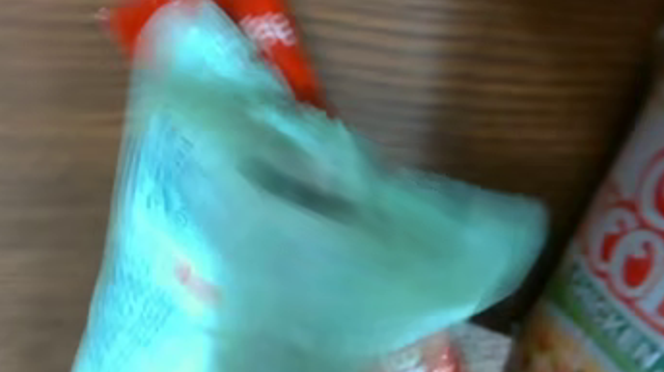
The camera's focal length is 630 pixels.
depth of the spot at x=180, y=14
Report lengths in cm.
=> 13.1 cm
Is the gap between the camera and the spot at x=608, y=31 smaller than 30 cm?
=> yes
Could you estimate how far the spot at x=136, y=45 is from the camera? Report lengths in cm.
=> 13.2 cm
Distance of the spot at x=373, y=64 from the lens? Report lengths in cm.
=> 15.0 cm
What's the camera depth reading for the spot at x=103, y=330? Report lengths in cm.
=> 15.4 cm
